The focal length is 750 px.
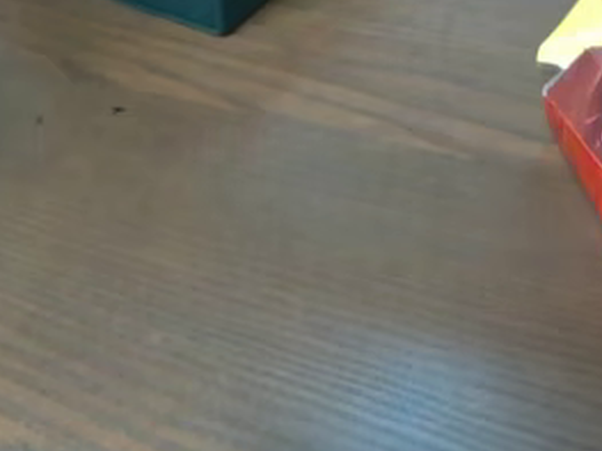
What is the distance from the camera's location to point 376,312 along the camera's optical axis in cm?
27.3

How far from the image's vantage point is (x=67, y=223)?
0.974 feet

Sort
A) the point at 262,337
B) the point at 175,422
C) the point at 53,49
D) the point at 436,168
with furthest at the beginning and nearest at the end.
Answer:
the point at 53,49 > the point at 436,168 > the point at 262,337 > the point at 175,422

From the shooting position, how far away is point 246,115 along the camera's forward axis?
1.133ft

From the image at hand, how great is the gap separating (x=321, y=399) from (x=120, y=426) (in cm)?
6.7

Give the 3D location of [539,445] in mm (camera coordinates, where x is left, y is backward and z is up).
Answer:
(-72, -241, -68)

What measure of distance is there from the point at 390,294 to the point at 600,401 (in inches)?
2.96

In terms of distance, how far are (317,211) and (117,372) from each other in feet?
0.343

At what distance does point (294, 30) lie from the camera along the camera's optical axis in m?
0.393

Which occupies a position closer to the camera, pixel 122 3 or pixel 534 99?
pixel 534 99

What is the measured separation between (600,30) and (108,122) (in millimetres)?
222

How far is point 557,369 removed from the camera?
260 mm

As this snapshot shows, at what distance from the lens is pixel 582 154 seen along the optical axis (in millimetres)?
301

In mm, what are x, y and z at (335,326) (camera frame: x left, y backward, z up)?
(-11, -268, -36)

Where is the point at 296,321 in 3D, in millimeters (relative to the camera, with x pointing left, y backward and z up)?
(3, -268, -34)

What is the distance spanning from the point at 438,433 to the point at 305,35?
224 mm

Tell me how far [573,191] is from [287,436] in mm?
159

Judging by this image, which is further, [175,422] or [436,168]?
[436,168]

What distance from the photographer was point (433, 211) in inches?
12.10

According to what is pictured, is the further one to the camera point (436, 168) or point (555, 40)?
point (555, 40)

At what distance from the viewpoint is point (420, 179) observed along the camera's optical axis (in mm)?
319

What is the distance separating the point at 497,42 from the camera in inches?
15.24

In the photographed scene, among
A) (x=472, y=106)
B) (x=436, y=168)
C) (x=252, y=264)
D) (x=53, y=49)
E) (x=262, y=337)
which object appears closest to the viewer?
(x=262, y=337)
